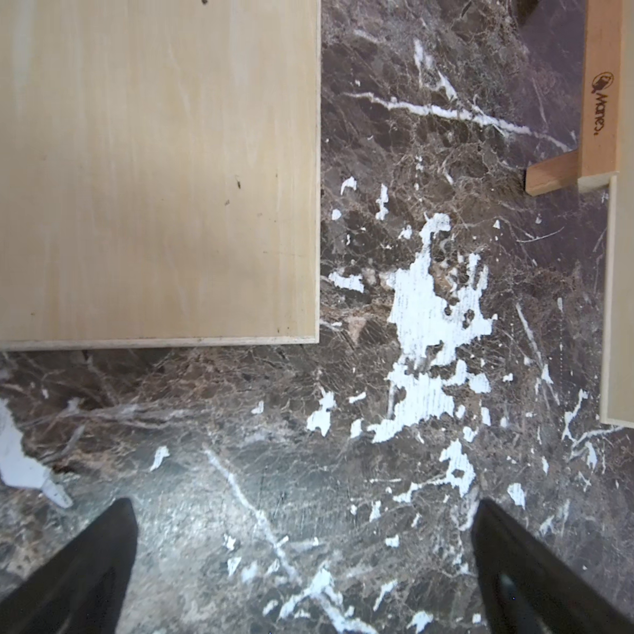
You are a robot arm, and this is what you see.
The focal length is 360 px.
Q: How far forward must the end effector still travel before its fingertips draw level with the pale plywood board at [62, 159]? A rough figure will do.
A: about 8 cm
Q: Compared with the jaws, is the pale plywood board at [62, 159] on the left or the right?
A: left
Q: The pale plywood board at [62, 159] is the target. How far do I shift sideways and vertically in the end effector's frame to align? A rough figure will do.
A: left by 9 cm, then up by 8 cm
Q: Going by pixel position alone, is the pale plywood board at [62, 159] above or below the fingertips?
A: above
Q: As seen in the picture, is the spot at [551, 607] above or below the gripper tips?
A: below
